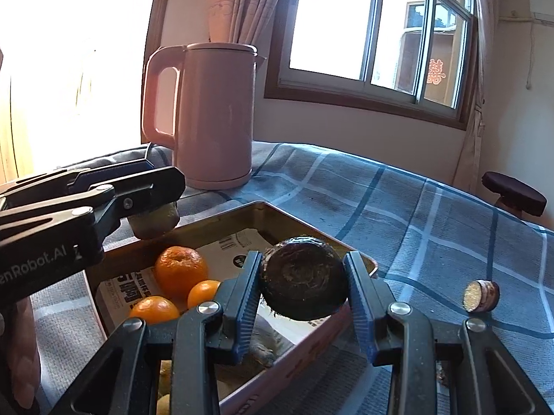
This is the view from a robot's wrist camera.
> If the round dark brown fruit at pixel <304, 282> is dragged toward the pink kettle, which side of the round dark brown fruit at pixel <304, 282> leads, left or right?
left
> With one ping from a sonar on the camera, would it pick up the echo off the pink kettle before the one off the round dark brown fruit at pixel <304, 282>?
no
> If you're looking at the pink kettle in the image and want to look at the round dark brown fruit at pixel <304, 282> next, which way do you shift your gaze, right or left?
right
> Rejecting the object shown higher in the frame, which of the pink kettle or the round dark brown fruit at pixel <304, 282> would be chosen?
the round dark brown fruit
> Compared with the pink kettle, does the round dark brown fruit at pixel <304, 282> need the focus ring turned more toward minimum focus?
yes
